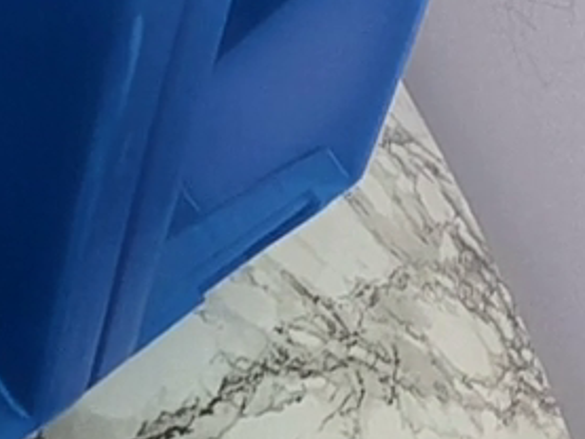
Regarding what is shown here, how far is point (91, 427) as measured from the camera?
0.552ft

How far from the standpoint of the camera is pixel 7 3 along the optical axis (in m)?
0.075

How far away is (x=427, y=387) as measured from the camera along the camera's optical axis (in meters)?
0.328

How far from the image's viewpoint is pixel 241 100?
233 mm

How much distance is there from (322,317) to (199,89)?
20.2cm

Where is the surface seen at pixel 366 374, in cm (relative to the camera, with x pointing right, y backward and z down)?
(3.1, -29.0, 6.3)

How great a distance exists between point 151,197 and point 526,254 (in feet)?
1.741

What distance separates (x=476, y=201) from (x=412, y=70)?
13.9 cm

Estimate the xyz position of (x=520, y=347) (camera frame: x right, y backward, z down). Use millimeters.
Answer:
(163, -483, 86)

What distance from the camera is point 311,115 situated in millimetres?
227

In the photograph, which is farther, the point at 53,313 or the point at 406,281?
the point at 406,281

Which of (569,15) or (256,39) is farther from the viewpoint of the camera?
(569,15)

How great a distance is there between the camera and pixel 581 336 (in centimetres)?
54.2

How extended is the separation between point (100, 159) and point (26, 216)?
13mm

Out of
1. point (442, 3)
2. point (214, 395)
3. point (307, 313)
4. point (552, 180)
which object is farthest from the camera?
point (442, 3)

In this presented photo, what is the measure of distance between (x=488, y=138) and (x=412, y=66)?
10.4cm

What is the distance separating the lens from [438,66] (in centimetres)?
64.3

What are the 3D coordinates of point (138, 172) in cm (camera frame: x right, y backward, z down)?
(-1.9, -8.7, -0.6)

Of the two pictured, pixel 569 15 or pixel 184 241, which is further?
pixel 569 15

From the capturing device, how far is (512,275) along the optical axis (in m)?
0.582

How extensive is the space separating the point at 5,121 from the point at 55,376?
36 mm

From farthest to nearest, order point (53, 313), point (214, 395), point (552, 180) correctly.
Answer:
point (552, 180) → point (214, 395) → point (53, 313)

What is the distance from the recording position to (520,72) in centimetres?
59.8
